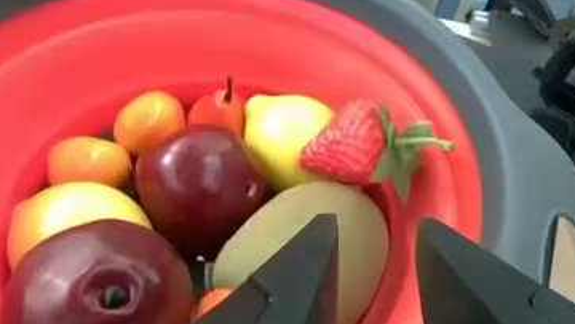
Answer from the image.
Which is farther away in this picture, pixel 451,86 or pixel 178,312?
Pixel 451,86.
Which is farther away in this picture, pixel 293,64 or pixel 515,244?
Pixel 293,64.
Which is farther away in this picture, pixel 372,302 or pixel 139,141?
Pixel 139,141.
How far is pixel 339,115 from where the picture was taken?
19.1cm.
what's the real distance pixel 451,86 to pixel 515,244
7.0cm.
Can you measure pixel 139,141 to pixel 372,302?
10.9cm.
